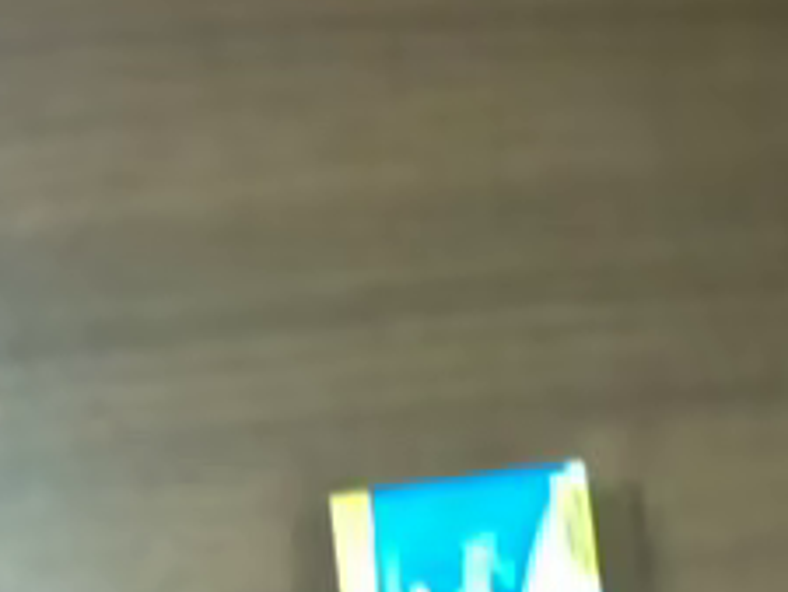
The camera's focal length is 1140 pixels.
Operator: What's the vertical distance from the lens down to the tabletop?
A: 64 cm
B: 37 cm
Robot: B
